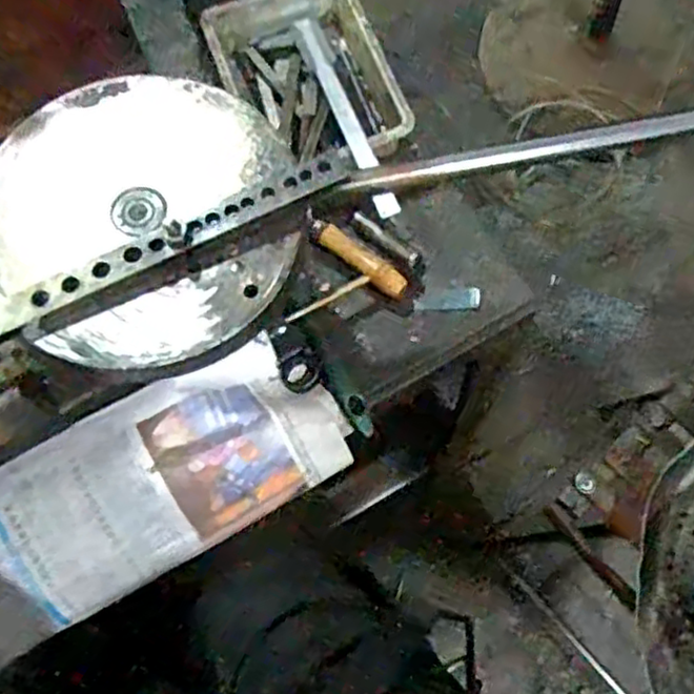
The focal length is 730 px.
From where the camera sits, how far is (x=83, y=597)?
493 mm

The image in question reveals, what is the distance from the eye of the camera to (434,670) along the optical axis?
56.3 cm

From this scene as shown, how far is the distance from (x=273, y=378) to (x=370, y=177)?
0.559 feet

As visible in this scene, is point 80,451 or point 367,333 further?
point 367,333

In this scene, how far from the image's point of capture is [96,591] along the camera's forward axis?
0.494 m

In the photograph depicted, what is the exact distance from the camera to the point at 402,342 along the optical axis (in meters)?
0.551

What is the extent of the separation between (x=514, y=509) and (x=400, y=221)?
0.255m

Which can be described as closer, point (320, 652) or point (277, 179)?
point (277, 179)

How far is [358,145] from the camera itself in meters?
0.556

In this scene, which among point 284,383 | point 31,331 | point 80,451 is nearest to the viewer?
point 31,331

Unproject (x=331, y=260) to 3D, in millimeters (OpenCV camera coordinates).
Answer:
(-11, -66, 565)

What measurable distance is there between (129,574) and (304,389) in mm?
174

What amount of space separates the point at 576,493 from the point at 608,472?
3.2cm

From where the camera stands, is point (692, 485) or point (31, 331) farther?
point (692, 485)

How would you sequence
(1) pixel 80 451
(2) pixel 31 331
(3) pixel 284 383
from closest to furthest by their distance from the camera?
1. (2) pixel 31 331
2. (1) pixel 80 451
3. (3) pixel 284 383

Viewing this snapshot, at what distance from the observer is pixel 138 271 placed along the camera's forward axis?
0.414m

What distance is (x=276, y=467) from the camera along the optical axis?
50.4cm

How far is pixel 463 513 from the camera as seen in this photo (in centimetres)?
59.6

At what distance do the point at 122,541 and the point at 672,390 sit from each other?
443 millimetres

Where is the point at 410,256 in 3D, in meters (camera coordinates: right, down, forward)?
(0.049, -0.070, 0.563)

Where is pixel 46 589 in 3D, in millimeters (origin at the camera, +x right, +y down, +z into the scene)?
(-195, 158, 483)

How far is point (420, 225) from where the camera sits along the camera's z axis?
22.74 inches

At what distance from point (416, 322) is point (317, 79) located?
0.215 meters
